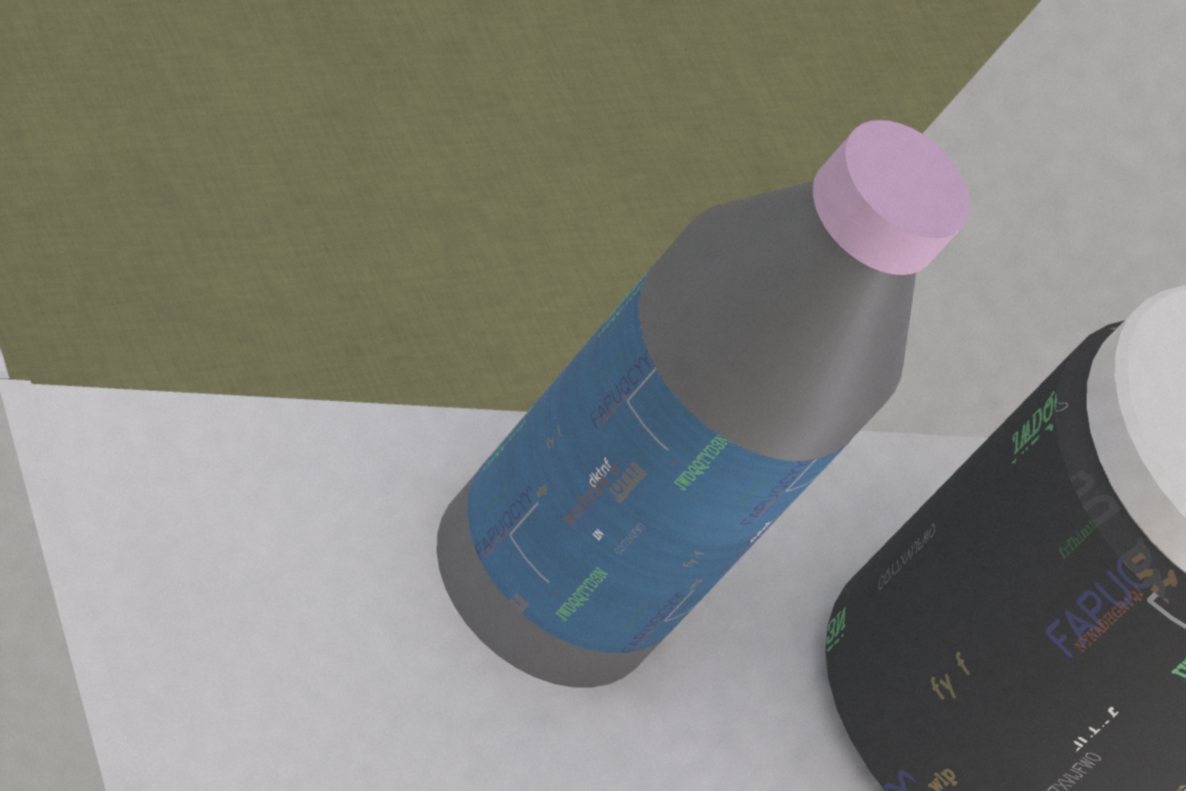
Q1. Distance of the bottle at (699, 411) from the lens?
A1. 1045mm, roughly.

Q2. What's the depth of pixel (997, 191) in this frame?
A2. Roughly 1504mm from the viewpoint.

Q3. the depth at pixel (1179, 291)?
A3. 1101mm.

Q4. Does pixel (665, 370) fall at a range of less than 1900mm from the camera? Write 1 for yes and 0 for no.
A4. 1

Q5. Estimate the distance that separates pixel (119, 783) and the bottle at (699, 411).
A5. My estimate is 144mm.

